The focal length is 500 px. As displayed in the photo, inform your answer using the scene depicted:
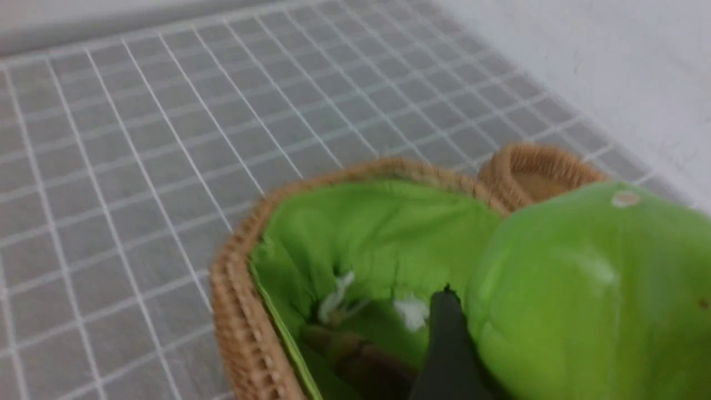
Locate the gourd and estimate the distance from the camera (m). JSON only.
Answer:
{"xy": [588, 300], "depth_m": 0.079}

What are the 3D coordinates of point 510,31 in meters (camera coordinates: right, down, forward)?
(0.180, -0.222, 0.632)

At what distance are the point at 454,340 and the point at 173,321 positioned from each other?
0.31 metres

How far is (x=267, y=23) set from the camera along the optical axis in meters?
0.63

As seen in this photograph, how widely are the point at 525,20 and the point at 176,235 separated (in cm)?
47.0

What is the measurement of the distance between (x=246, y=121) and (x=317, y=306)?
261 millimetres

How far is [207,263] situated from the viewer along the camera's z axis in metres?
0.39

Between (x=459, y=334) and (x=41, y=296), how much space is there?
36.8 centimetres

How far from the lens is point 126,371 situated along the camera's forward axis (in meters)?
0.33

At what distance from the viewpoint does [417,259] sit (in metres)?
0.33

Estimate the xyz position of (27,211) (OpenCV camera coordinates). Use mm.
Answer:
(-275, 2, 410)

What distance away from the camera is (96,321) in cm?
35.3

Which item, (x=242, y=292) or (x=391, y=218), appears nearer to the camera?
(x=242, y=292)

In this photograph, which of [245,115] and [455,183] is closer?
[455,183]

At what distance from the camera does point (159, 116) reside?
501 millimetres

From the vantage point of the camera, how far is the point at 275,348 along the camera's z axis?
213 millimetres

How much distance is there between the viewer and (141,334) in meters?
0.35

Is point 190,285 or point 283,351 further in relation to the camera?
point 190,285
